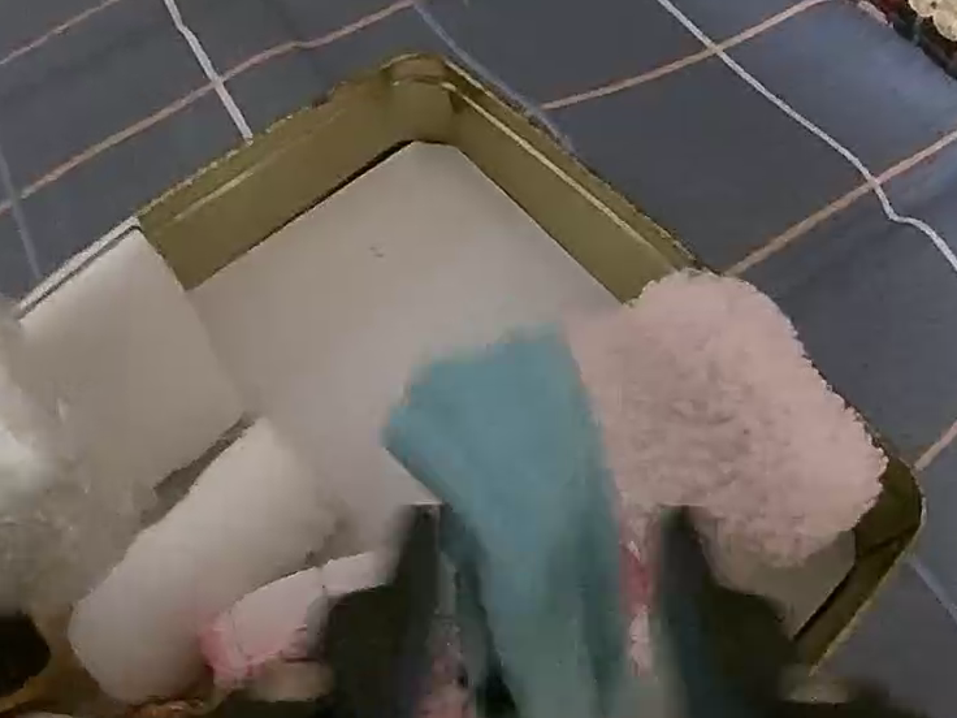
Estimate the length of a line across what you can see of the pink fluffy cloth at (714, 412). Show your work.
Actual size ≈ 7.2 cm
Edges: (656, 282), (784, 566)
Size in the image = sqrt((784 - 656)^2 + (566 - 282)^2) = 312 px
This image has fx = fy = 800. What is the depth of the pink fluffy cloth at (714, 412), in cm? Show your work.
Distance from the camera = focal length * actual size / size in the image = 800 * 7.2 / 312 = 18.5 cm
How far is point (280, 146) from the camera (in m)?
0.220
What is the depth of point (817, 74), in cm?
31.5
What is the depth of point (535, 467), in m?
0.120
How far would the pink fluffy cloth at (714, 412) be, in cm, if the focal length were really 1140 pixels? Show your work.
Distance from the camera = focal length * actual size / size in the image = 1140 * 7.2 / 312 = 26.3 cm
